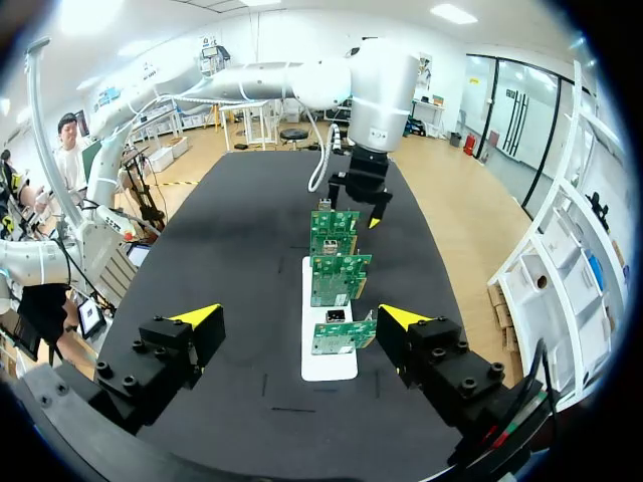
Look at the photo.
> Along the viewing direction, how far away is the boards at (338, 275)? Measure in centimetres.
approx. 25 cm
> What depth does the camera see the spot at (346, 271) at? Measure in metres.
approx. 0.25 m
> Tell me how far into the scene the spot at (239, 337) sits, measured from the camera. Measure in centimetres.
approx. 29 cm
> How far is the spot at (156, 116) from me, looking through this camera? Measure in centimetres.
approx. 227 cm
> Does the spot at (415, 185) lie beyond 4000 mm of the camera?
no
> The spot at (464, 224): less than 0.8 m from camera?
no
